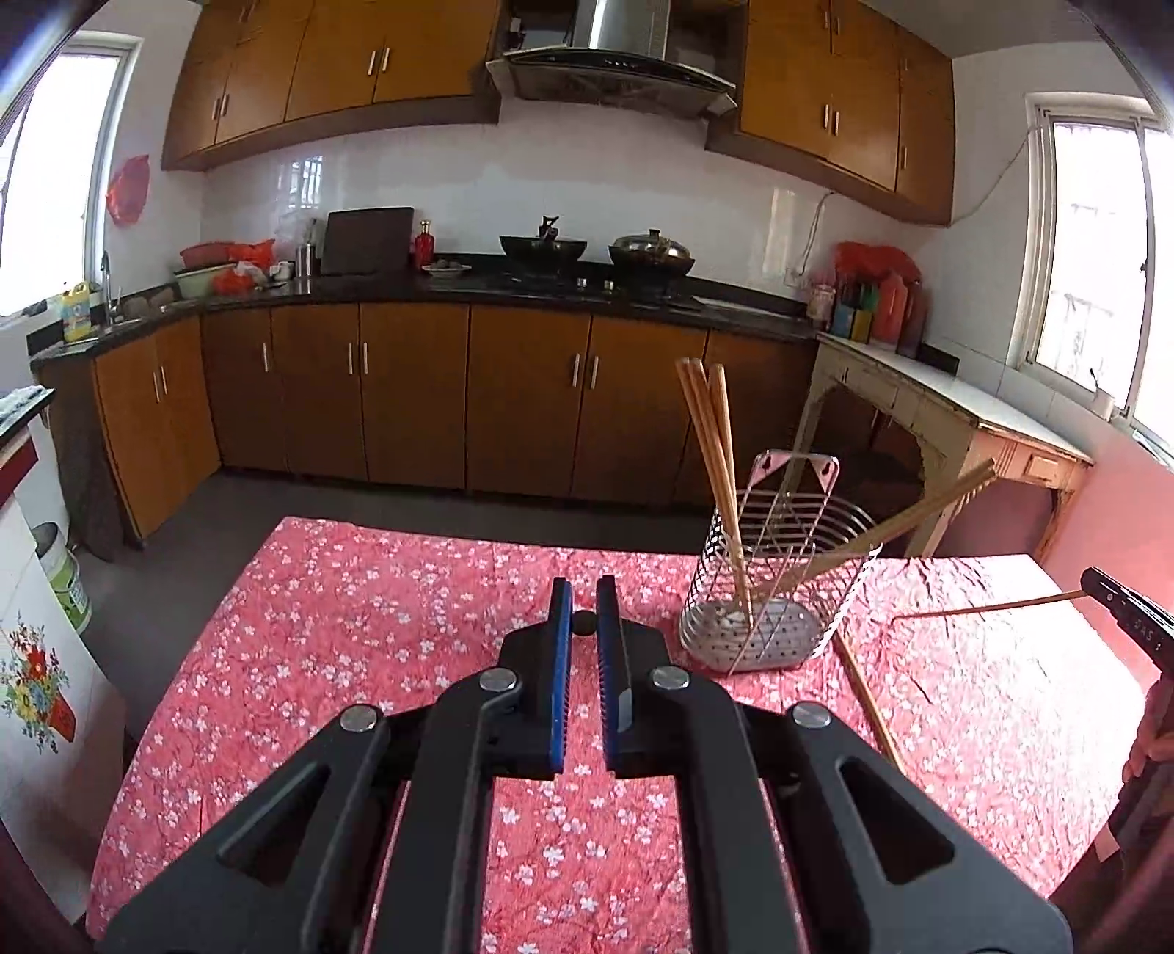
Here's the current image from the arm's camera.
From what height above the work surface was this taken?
Around 29.0 centimetres.

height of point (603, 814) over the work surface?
Around 0.0 centimetres.

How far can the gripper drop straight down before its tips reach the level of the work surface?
Around 19.7 centimetres.

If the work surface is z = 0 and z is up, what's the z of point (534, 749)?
Around 22.0 centimetres.

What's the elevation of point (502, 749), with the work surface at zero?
Around 21.8 centimetres.

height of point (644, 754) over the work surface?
Around 22.1 centimetres.

